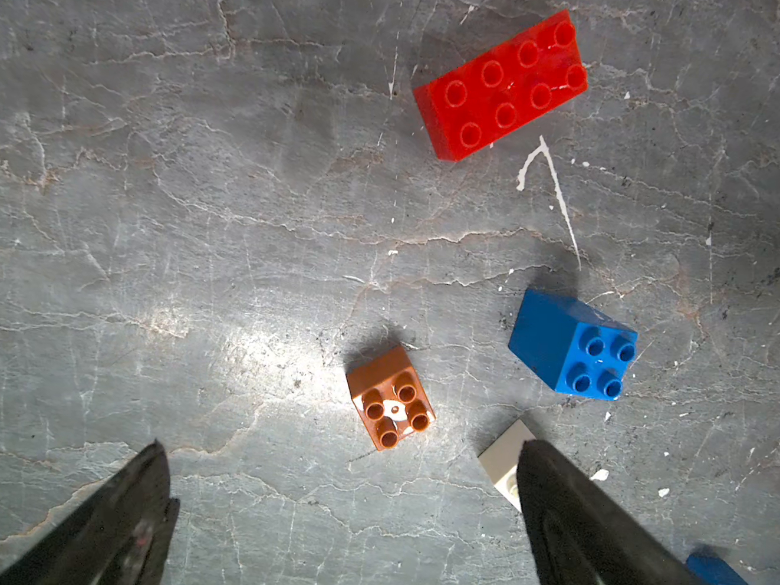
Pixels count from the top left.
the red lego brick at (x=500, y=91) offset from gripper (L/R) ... Right 6.1 cm
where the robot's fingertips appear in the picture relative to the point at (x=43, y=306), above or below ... Below
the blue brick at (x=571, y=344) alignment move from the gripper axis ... Right 9.4 cm; down 2.2 cm
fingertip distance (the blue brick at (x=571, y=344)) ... 12.0 cm
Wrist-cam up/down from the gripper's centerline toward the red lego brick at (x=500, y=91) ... Up
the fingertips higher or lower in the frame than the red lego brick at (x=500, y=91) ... Lower
